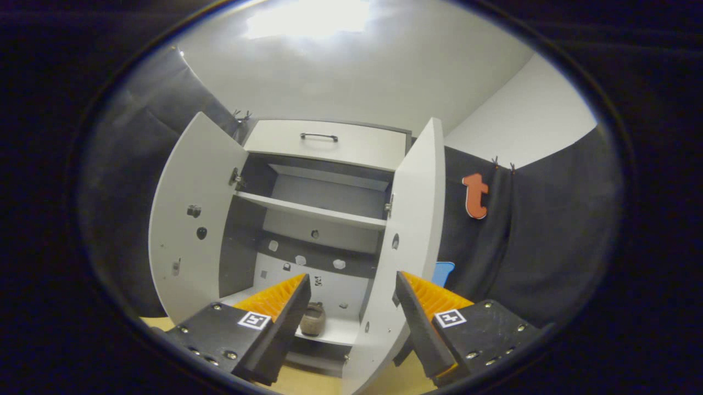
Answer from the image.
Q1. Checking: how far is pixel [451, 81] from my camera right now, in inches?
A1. I'd estimate 48.4 inches.

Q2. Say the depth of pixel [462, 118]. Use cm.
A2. Somewhere near 171.5 centimetres.

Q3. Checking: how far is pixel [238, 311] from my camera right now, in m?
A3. Its depth is about 0.064 metres.

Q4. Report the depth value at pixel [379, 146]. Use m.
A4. The camera is 0.470 metres from pixel [379, 146].

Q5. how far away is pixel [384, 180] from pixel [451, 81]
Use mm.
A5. approx 1821 millimetres

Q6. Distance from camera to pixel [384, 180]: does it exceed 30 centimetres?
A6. Yes.

